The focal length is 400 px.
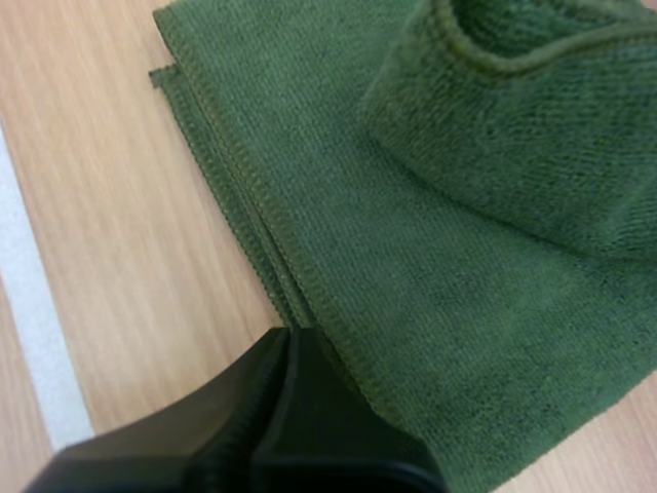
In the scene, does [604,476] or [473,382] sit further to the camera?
[604,476]

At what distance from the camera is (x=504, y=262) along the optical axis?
14.3 cm

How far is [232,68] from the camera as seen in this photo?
0.140 meters

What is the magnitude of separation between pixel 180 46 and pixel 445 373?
145 mm

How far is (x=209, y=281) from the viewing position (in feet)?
0.459

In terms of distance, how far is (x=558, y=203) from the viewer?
0.415ft

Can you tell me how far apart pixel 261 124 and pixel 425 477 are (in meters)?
0.120

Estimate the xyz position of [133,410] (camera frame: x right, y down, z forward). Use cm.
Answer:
(-6.6, 5.4, 12.9)

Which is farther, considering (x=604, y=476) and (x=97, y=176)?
(x=604, y=476)

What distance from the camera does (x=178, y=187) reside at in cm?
14.3

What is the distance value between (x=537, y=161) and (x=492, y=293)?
0.048 metres

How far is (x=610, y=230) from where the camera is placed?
0.435 feet

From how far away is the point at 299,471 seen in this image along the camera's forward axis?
46 mm

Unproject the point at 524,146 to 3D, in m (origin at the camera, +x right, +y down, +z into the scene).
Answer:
(0.054, -0.028, 0.113)

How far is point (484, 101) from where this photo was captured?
103 millimetres

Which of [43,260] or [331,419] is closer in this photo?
[331,419]

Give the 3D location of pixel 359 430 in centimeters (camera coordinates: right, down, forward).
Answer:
(0.4, 2.9, 6.1)

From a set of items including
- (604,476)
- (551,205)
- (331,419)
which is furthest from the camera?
(604,476)

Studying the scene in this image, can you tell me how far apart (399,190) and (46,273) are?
122 mm

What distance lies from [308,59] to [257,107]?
0.027 meters

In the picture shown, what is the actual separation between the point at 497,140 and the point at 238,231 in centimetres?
8.8

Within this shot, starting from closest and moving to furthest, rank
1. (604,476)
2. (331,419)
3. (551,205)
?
1. (331,419)
2. (551,205)
3. (604,476)

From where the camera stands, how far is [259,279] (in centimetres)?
14.3
